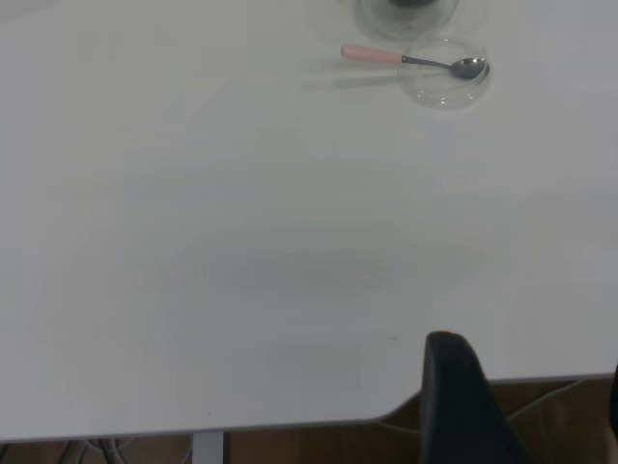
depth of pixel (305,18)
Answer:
627 millimeters
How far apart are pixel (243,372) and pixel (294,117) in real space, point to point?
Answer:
250 millimeters
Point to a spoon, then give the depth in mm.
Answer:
(386,56), 593 millimeters
